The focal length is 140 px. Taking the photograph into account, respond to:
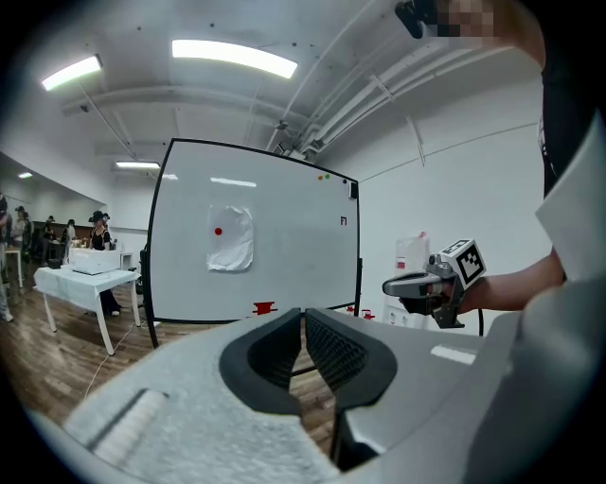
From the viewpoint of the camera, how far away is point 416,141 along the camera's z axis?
43.46 inches

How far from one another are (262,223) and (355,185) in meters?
0.712

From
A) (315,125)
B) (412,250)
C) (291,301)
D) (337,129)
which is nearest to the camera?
(291,301)

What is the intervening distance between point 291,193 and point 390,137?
167.7 centimetres

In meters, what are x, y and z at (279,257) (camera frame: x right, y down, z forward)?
(-0.120, 0.089, 0.722)

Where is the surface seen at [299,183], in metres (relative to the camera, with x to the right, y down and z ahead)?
(-0.020, -0.327, 0.792)

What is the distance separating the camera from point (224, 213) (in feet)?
2.015

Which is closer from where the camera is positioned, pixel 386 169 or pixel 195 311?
pixel 195 311

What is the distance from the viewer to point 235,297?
2.018 feet

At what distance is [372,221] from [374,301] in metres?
0.915

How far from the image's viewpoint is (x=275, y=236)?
2.353ft

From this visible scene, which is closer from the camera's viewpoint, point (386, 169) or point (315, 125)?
point (386, 169)

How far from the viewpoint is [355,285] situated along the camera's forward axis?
37.14 inches

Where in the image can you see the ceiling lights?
[234,58]

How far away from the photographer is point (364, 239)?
1.689 meters

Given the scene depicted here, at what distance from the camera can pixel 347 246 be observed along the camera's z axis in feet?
3.024

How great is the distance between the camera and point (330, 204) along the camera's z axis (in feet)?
2.884

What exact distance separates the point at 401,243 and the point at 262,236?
1.185 metres
